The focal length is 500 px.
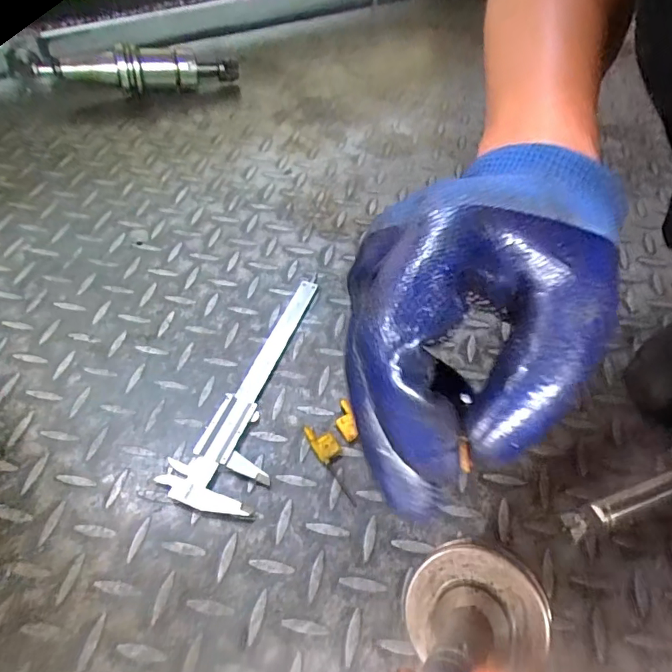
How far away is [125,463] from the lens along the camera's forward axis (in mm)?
352

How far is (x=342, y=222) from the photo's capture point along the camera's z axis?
1.727 feet

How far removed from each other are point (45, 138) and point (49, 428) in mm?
400

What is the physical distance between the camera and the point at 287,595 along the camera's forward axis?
1.020 ft

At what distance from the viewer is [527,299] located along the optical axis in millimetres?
162

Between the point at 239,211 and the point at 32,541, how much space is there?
1.162ft

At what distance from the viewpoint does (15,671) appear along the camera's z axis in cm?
27.6

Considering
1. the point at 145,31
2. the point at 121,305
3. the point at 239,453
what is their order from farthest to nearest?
the point at 145,31 → the point at 121,305 → the point at 239,453

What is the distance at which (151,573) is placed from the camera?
12.27 inches

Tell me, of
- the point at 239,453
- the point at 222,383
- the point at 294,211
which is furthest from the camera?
the point at 294,211

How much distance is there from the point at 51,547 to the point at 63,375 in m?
0.14

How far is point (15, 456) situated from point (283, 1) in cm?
76.2

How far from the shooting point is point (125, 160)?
1.854 ft

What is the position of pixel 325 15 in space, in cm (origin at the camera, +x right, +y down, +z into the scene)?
(-1.8, -52.0, 81.5)

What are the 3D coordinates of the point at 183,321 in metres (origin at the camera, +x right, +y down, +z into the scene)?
(-0.136, -0.013, 0.440)

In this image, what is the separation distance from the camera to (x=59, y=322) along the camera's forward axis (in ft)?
1.38

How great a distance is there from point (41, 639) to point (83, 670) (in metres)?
0.03

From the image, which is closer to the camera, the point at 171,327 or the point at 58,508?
the point at 58,508

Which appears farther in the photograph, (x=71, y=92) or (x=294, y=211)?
(x=71, y=92)

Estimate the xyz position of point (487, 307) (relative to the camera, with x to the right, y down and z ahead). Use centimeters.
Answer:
(5.0, -1.0, 16.5)

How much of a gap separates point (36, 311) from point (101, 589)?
9.61 inches

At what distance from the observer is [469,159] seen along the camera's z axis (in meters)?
0.60

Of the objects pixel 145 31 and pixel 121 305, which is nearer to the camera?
pixel 121 305
